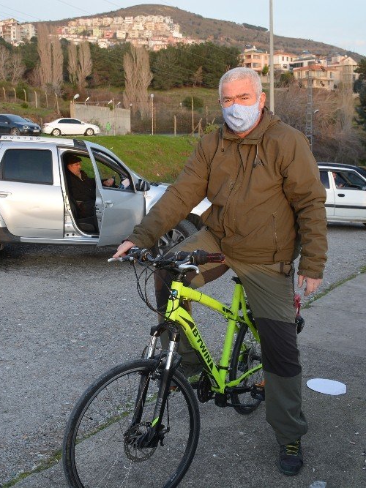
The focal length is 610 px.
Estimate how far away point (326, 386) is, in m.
4.68
